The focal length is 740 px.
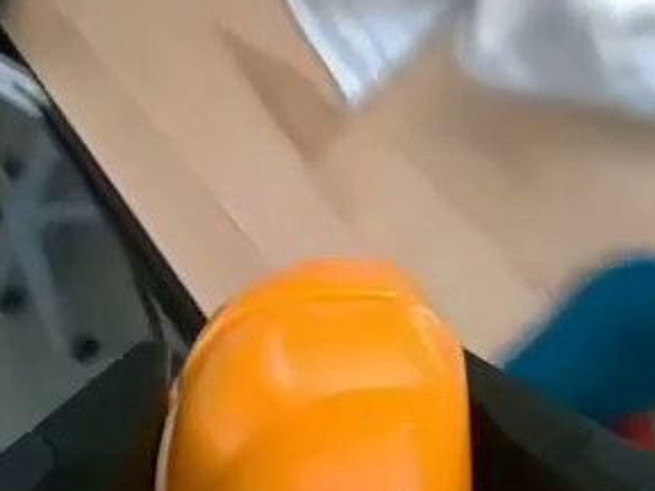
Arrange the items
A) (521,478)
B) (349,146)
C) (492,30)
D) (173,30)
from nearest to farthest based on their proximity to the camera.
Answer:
1. (521,478)
2. (492,30)
3. (349,146)
4. (173,30)

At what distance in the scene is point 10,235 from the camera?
1885mm

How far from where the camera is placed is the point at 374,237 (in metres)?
0.344

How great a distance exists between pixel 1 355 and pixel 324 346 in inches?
92.37

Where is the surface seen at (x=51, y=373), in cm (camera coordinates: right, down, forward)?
(-78.2, 36.4, 200.3)

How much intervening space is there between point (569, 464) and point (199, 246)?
0.357 meters

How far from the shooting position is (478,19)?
28.7cm

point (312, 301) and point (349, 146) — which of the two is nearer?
point (312, 301)

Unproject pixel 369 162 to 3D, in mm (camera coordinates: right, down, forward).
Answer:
(18, -39, 349)

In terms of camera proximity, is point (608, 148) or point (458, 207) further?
point (458, 207)

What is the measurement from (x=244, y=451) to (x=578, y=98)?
0.237 meters

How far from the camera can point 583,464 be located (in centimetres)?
7.1

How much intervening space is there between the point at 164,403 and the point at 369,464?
0.090ft

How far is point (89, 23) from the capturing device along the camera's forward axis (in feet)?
1.639

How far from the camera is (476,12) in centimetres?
29.1

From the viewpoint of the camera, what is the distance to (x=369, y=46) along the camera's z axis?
350 mm

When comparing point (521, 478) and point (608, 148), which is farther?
point (608, 148)

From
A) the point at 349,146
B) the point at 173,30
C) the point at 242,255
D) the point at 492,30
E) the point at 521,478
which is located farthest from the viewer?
the point at 173,30

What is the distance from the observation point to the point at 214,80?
16.45 inches

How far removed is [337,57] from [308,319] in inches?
11.50

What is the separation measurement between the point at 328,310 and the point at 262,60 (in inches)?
12.98

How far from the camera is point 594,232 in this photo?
287 millimetres

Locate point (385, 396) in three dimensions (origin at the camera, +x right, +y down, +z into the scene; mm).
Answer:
(6, 16, 78)
